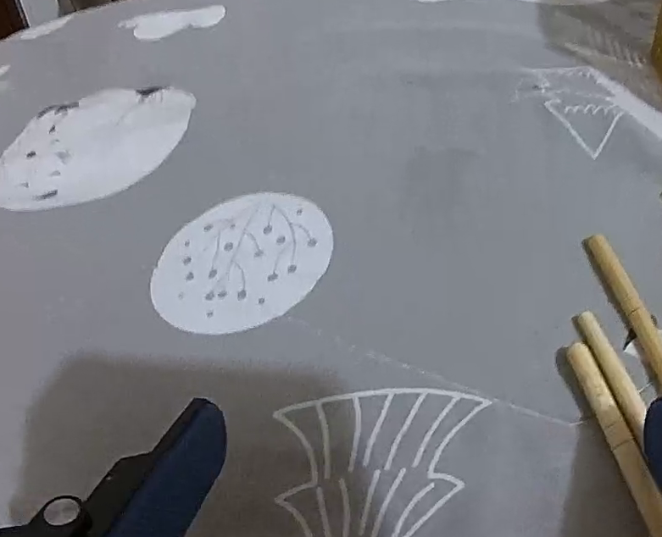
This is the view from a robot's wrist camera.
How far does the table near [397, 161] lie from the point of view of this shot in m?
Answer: about 0.188m
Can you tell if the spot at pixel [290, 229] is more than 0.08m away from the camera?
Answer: yep
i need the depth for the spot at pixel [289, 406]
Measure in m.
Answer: about 0.134m
